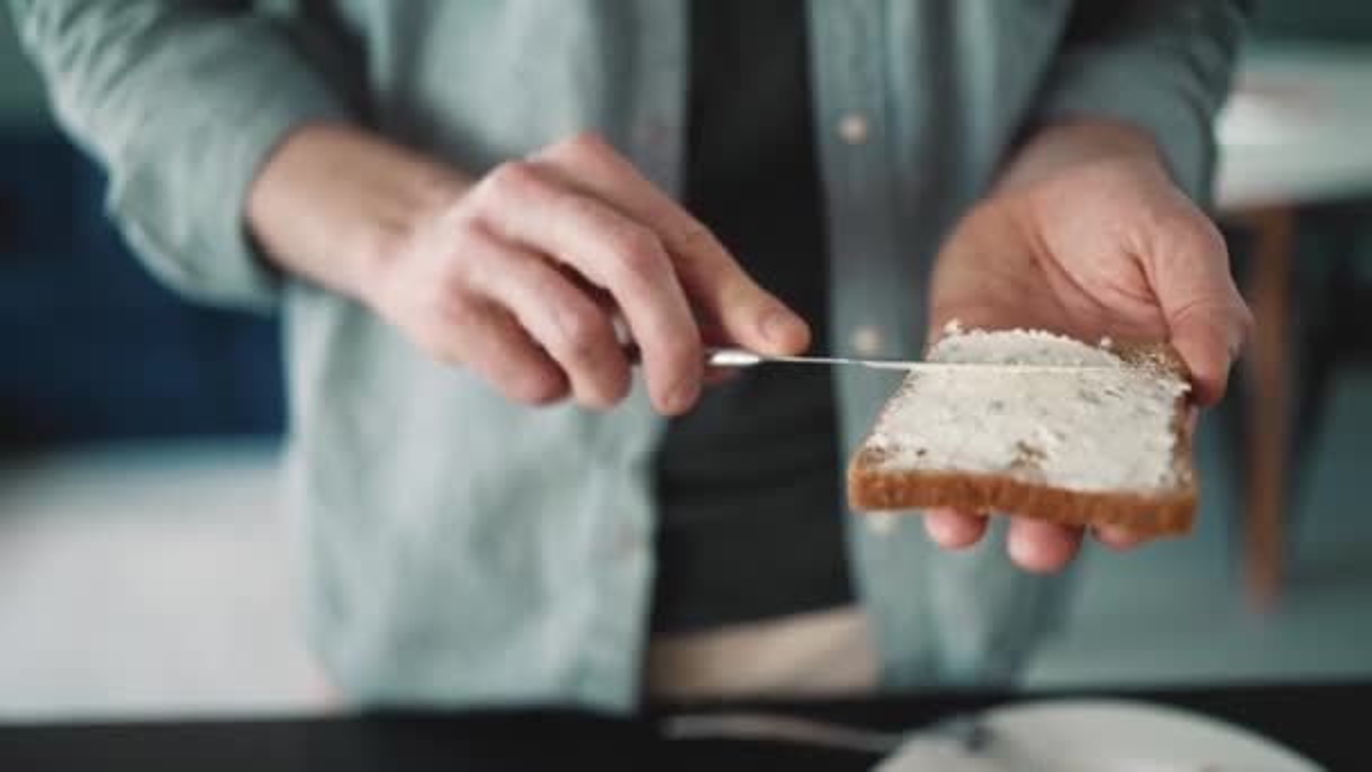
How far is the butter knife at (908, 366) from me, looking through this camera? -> 64.1 centimeters.
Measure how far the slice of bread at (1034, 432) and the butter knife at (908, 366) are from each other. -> 5.8 centimeters.
